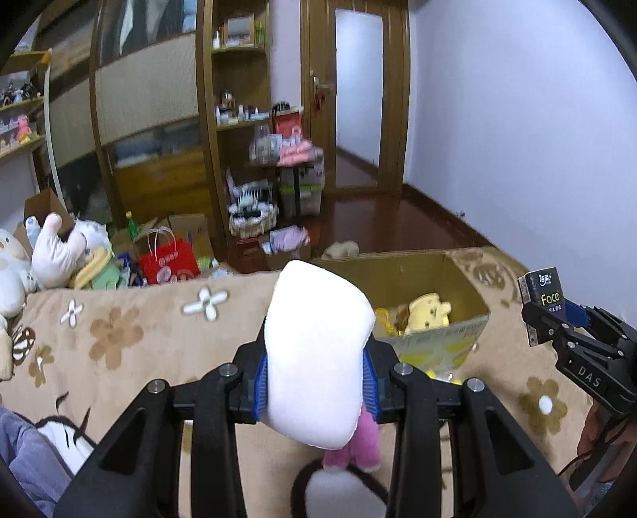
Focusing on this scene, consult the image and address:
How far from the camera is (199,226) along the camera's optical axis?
1.10 m

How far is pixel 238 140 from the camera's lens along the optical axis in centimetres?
127.1

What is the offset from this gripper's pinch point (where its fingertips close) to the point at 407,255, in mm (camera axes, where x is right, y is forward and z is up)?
(138, 215, 42)

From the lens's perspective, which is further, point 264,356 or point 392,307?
point 392,307

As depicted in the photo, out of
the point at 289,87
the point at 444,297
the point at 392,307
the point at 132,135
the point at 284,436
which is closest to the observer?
the point at 284,436

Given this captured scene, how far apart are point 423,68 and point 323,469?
233.1 cm

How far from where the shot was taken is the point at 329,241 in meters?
1.47

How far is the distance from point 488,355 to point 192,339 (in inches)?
19.10

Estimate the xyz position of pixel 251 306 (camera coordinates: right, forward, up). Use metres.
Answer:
(-0.111, 0.418, -0.081)

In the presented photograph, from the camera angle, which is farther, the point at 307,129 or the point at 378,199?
the point at 378,199

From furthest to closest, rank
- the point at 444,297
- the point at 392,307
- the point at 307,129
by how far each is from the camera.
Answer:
the point at 307,129
the point at 392,307
the point at 444,297

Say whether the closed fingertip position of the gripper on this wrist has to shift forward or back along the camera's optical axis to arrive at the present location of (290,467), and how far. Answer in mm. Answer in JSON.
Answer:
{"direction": "forward", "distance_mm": 73}

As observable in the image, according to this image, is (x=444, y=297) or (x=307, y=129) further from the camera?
(x=307, y=129)

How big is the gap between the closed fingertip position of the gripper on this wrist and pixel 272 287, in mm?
337

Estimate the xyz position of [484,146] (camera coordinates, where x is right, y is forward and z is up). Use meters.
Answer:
(1.053, 1.137, 0.708)

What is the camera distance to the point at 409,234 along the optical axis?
1.56m

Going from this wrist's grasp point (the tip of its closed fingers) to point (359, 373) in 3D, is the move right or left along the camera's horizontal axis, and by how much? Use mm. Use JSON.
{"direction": "right", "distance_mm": 18}

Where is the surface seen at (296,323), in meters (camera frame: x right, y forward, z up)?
(-0.007, 0.096, -0.025)

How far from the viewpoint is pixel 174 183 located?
119.6cm

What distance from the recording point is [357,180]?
208.2cm

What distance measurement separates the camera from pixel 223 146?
3.901 feet

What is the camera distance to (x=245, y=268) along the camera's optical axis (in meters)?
1.21

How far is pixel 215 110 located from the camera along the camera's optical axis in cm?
99.6

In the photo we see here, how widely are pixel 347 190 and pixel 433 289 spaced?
1824 millimetres

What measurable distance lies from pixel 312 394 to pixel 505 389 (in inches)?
13.99

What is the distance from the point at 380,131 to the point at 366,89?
0.39 meters

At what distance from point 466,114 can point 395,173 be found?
3.019 ft
